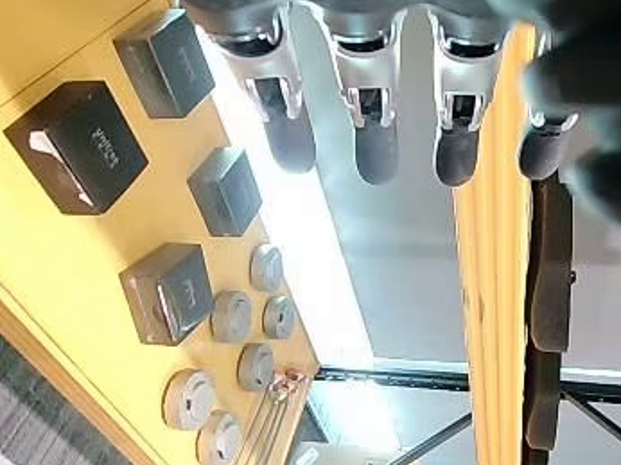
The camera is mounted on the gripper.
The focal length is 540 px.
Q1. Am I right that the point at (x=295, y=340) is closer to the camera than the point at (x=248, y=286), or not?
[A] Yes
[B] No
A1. B

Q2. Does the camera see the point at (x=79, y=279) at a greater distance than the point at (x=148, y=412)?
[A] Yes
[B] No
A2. B

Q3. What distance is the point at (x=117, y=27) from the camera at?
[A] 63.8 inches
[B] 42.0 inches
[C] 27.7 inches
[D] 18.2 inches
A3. C

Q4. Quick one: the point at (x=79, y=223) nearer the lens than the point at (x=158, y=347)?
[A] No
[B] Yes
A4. B

